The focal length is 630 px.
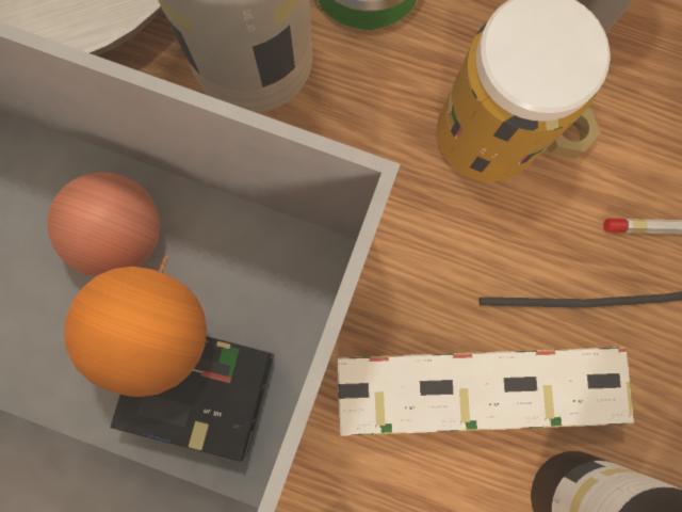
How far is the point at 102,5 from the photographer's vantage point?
45.6 centimetres

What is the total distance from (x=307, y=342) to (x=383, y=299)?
60mm

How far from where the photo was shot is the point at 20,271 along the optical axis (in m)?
0.426

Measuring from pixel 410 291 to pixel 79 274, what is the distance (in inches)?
8.92

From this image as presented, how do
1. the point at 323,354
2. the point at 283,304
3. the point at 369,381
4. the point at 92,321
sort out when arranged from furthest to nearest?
1. the point at 283,304
2. the point at 369,381
3. the point at 92,321
4. the point at 323,354

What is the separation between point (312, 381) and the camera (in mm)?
254

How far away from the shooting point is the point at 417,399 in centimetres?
38.0

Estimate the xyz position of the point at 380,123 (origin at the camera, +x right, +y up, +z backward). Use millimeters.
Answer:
(29, 95, -450)

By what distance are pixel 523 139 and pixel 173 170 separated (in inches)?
9.05

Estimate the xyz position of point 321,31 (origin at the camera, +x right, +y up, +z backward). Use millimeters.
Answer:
(-14, 165, -460)

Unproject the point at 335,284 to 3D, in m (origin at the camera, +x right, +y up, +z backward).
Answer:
(-0.004, -0.019, -0.428)

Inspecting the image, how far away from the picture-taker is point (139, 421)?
0.383 metres

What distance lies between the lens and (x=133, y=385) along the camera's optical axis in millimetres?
327

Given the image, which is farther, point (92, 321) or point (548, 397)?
point (548, 397)

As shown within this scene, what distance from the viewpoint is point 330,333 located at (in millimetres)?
257

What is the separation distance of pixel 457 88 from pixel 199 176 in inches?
6.90

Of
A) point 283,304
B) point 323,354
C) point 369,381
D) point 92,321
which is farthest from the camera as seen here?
point 283,304

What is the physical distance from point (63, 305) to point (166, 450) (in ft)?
0.393

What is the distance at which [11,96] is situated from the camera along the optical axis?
0.385 meters

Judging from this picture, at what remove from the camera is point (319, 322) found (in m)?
0.424

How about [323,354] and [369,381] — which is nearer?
[323,354]

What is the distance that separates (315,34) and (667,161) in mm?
270
